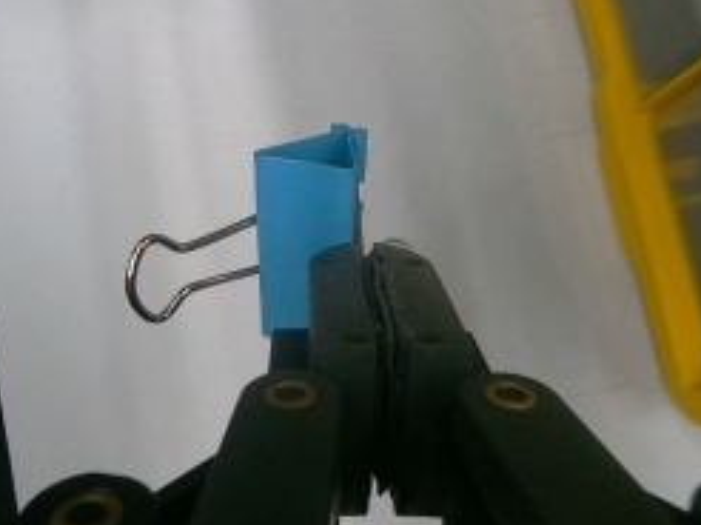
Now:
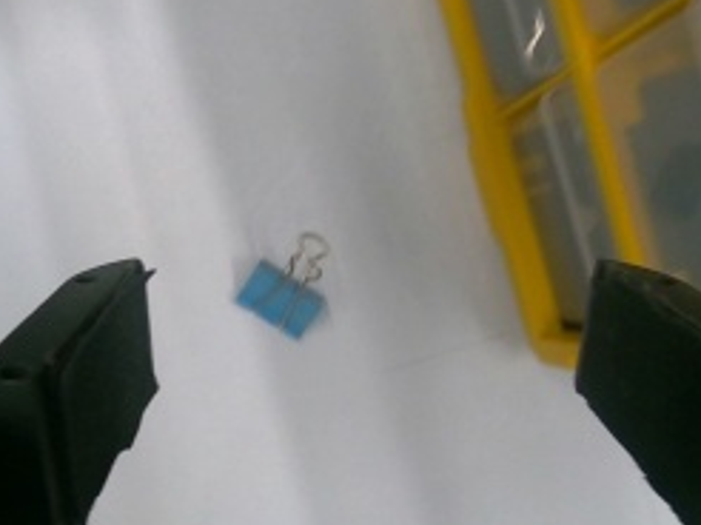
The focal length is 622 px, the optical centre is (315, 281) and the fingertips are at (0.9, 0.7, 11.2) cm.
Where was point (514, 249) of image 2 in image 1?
[654, 274]
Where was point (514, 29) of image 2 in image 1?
out of view
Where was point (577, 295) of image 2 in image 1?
out of view
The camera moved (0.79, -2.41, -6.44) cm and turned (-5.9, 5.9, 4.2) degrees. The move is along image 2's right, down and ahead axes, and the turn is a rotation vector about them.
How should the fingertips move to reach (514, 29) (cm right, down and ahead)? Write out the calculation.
In image 1: out of view, so can't triangulate
Depth by eye ≈ 27.0 cm
Right of the camera = (x − centre x) × depth ÷ focal length = (514 − 315) × 27.0 ÷ 622 = 8.6 cm
Down from the camera = (y − centre y) × depth ÷ focal length = (29 − 281) × 27.0 ÷ 622 = -10.9 cm
From the fingertips = (right, down, depth) − fingertips = (8.6, -10.9, 27.0) − (0.9, 0.7, 11.2) = (7.7, -11.6, 15.8) cm
Between the fingers? no
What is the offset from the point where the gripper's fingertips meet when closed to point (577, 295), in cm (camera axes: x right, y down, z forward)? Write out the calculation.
In image 1: out of view, so can't triangulate
Depth by eye ≈ 31.4 cm
Right of the camera = (x − centre x) × depth ÷ focal length = (577 − 315) × 31.4 ÷ 622 = 13.2 cm
Down from the camera = (y − centre y) × depth ÷ focal length = (295 − 281) × 31.4 ÷ 622 = 0.7 cm
From the fingertips = (right, down, depth) − fingertips = (13.2, 0.7, 31.4) − (0.9, 0.7, 11.2) = (12.3, 0.0, 20.2) cm
Between the fingers? no
